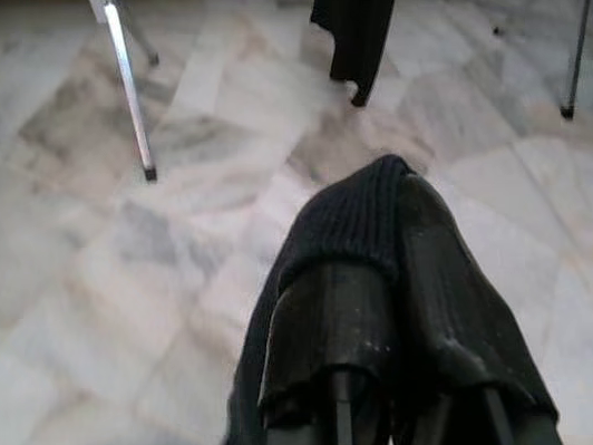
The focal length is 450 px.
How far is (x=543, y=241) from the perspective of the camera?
3.095 ft

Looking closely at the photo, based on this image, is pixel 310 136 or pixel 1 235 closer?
pixel 1 235

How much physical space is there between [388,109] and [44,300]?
2.945 feet

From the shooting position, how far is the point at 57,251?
910 millimetres

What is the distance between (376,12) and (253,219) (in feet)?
1.640

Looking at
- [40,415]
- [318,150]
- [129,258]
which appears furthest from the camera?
[318,150]

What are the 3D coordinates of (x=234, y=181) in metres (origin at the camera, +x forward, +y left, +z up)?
(1.024, 0.138, 0.091)

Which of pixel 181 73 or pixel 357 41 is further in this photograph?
pixel 181 73

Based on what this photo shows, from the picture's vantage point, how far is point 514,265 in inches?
35.70

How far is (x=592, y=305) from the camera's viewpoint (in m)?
0.863

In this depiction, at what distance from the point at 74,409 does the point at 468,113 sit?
43.41 inches

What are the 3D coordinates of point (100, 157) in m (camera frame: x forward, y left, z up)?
(1.058, 0.449, 0.148)

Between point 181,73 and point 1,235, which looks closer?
point 1,235

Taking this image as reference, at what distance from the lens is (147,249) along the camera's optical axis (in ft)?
3.009

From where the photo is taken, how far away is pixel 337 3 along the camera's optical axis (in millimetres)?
1009

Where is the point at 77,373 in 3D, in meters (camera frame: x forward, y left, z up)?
(0.782, 0.376, -0.259)

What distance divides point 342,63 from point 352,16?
11.9cm

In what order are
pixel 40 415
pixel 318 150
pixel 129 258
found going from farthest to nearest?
pixel 318 150 > pixel 129 258 > pixel 40 415

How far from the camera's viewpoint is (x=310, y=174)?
1.039 meters

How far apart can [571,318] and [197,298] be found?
71.7 centimetres

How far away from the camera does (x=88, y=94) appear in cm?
119.6

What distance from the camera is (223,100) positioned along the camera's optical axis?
118.9cm

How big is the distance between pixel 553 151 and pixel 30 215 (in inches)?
47.73
